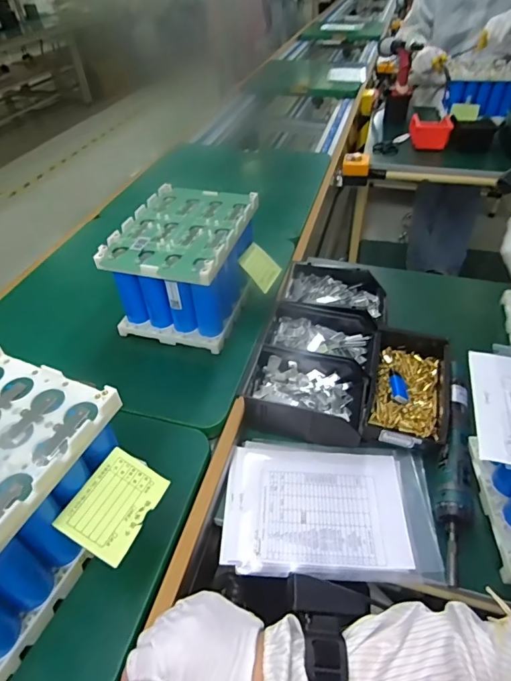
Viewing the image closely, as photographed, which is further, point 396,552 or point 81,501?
point 396,552

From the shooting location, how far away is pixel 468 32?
5.335ft

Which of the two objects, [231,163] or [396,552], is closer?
[396,552]

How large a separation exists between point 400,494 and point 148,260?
455 mm

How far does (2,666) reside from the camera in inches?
14.99

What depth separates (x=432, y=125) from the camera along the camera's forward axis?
1316 millimetres

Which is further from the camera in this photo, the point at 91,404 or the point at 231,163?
the point at 231,163

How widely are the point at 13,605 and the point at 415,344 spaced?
58.8cm

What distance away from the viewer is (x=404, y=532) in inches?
19.96

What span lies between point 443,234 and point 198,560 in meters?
1.47

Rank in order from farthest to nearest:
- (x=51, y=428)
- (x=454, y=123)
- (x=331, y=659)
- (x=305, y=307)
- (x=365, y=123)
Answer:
1. (x=365, y=123)
2. (x=454, y=123)
3. (x=305, y=307)
4. (x=51, y=428)
5. (x=331, y=659)

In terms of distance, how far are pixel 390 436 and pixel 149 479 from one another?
31.6cm

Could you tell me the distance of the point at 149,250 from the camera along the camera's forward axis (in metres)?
0.62

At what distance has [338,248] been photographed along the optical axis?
1.76 metres

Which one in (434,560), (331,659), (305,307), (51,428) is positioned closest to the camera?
(331,659)

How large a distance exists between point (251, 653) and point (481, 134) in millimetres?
1463

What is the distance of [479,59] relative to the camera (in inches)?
59.57

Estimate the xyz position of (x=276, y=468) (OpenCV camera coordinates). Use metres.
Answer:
(0.028, 0.172, 0.577)

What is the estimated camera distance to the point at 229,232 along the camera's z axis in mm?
640

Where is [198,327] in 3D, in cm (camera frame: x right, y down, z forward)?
(-9.1, -2.1, 67.8)

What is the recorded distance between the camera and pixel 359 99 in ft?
5.56

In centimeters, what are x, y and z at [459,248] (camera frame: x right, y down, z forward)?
(76.4, -34.5, 160.6)
